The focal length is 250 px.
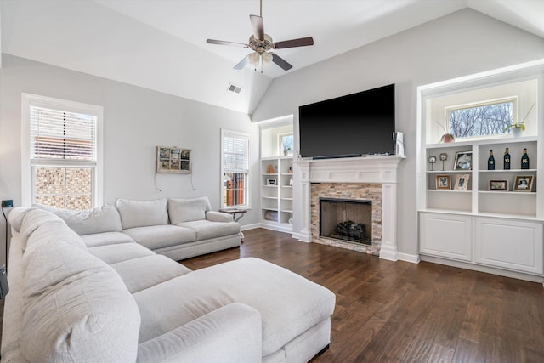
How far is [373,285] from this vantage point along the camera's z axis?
2977 mm

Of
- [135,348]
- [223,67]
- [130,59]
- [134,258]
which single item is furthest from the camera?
[223,67]

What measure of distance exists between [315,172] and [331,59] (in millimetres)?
2151

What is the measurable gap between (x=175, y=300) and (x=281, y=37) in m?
4.09

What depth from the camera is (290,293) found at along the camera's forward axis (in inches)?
65.0

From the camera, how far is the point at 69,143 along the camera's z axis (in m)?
3.74

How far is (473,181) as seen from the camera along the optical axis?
11.6 ft

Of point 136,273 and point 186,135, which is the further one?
point 186,135

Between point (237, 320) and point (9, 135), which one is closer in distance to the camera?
point (237, 320)

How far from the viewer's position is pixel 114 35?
3.53 m

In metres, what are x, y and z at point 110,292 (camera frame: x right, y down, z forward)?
(-0.54, 0.37, 0.83)

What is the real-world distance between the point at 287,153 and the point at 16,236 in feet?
16.1

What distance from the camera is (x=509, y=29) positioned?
3.07 metres

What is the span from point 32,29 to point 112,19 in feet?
3.02

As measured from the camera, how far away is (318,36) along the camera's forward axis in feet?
13.4

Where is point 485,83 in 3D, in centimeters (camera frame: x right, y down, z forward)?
(299, -137, 348)

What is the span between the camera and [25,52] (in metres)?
3.29

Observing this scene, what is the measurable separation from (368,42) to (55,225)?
15.6 feet

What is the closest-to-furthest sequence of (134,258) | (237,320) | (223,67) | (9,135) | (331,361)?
(237,320), (331,361), (134,258), (9,135), (223,67)

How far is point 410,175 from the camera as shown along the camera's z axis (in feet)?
12.6

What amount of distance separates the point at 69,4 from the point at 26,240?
300 cm

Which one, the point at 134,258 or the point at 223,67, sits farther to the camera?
the point at 223,67

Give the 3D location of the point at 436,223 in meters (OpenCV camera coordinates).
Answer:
(2.42, 0.61, 3.67)
